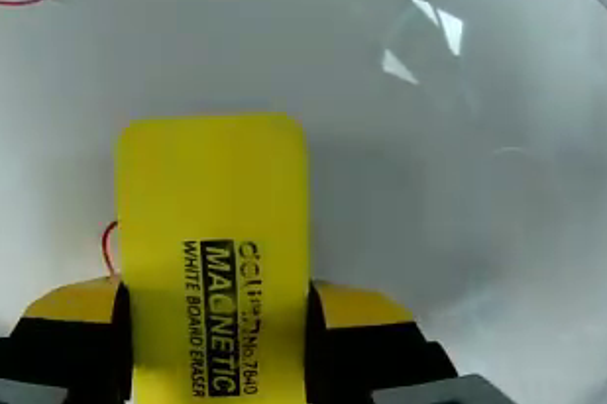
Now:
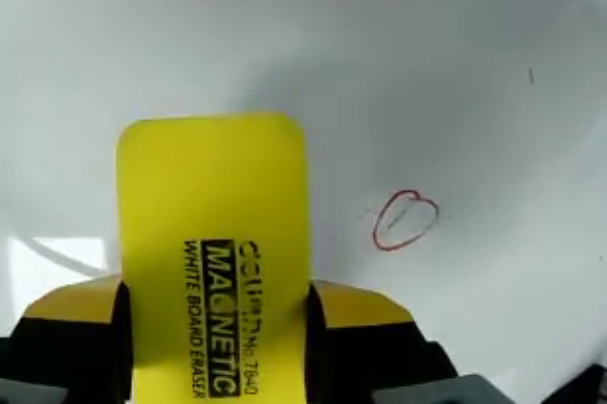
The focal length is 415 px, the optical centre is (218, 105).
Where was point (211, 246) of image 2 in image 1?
moved
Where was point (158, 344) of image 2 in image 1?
moved
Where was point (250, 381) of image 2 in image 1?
moved
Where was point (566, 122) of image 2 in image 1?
hidden
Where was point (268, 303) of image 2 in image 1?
moved
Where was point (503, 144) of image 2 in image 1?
hidden
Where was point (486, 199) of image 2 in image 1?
out of view
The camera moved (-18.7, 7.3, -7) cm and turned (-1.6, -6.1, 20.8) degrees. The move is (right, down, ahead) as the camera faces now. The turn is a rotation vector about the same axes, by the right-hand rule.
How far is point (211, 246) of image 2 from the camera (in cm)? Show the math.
Match in image 1: it moved, so can't triangulate
Depth: about 9.3 cm
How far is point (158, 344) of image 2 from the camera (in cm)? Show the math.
Match in image 1: it moved, so can't triangulate
Depth: about 8.8 cm
